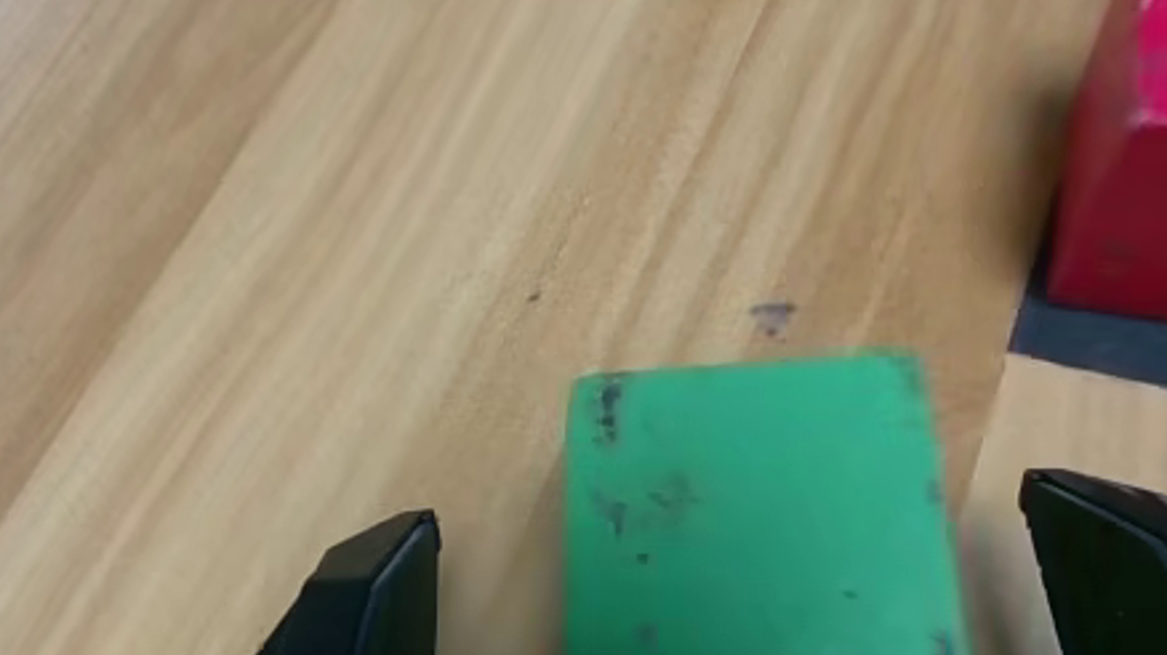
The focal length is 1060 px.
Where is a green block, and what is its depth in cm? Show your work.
Location: (758, 539)
Opposite edges: (562, 578), (956, 559)
Apparent size = √((956 - 562)² + (578 - 559)²) = 394 px
True size ≈ 4.2 cm
Distance from the camera = focal length · true size / apparent size = 1060 · 4.2 / 394 = 11.3 cm
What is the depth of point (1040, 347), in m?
0.16
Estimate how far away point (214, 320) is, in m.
0.17
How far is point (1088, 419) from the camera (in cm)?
15.1
